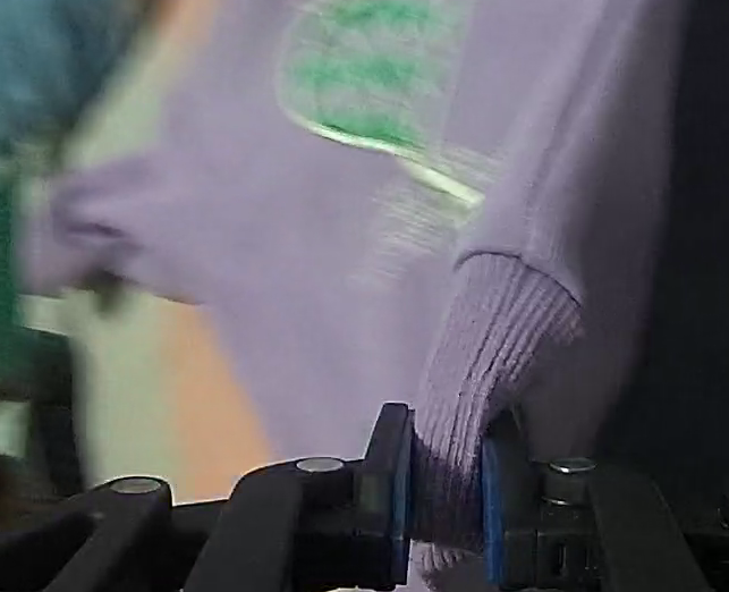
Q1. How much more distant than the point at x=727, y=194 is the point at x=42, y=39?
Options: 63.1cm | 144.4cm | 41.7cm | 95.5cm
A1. 41.7cm

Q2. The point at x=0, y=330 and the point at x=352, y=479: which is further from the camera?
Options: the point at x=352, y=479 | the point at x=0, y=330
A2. the point at x=0, y=330

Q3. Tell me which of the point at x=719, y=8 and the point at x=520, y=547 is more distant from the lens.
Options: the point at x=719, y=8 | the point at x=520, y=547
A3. the point at x=719, y=8

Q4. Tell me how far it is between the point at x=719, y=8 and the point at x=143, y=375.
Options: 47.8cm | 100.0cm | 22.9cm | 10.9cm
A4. 47.8cm

